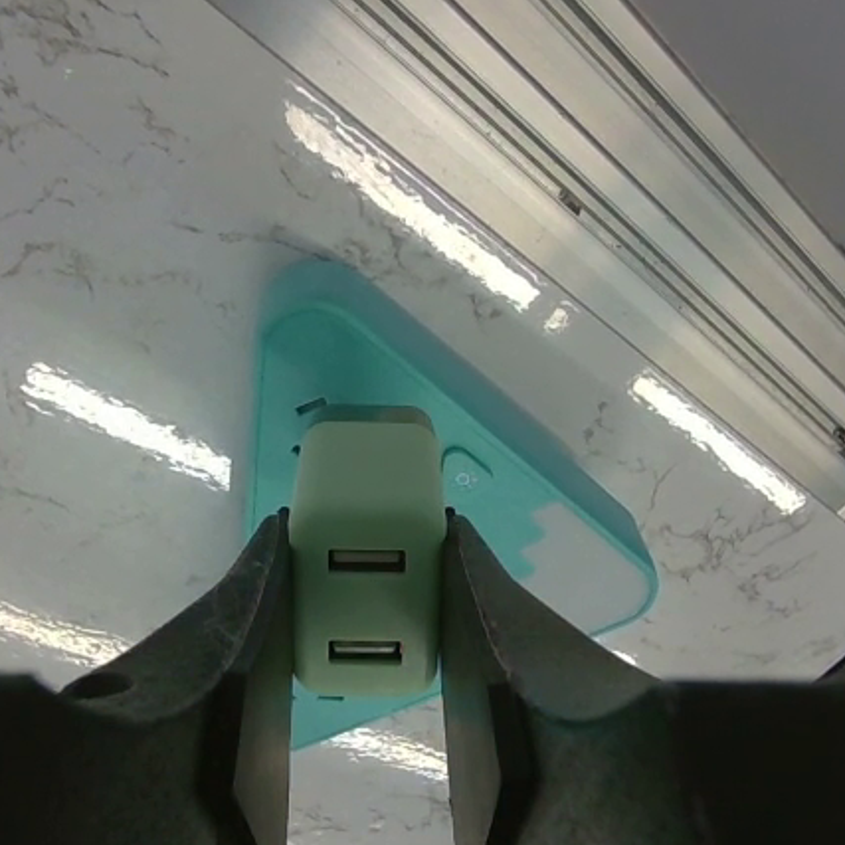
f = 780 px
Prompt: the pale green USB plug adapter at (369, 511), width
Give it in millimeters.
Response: I'd estimate 24 millimeters.

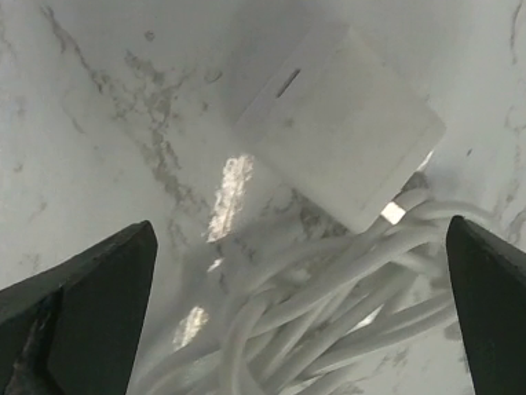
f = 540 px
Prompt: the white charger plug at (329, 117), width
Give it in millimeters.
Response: I'd estimate 50 millimeters.

